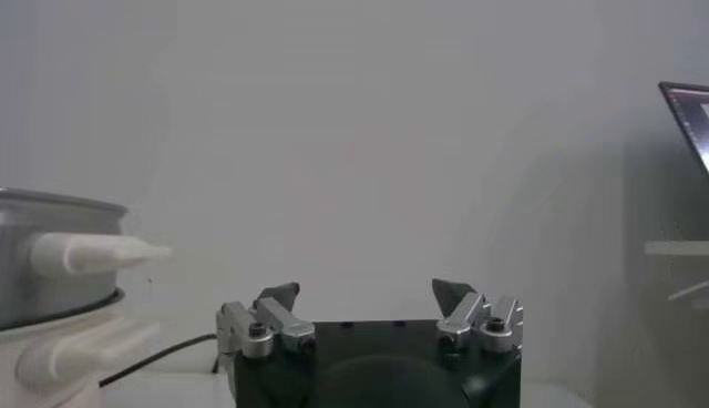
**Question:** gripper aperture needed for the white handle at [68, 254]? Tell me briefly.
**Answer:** 0.02 metres wide.

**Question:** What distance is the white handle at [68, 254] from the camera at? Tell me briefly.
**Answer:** 0.20 metres.

